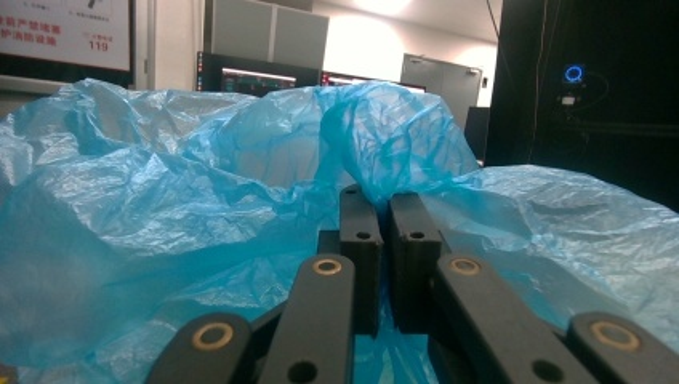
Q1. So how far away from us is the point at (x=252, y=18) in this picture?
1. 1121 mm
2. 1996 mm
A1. 2

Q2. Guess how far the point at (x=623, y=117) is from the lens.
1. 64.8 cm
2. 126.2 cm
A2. 2

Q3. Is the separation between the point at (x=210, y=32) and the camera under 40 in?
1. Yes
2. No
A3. 2

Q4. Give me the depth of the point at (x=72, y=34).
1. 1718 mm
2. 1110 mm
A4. 2

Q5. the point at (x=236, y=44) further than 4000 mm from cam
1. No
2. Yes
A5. 1

